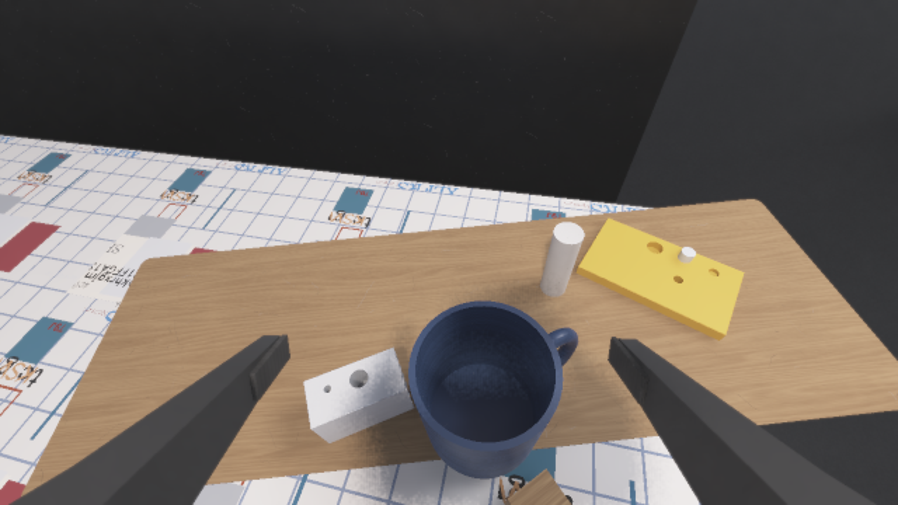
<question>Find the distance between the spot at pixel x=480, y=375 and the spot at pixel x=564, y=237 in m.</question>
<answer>0.126</answer>
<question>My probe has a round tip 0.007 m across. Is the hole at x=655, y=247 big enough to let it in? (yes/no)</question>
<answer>yes</answer>
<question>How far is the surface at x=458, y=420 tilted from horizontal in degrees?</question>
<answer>0</answer>
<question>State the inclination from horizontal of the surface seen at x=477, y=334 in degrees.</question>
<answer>89</answer>
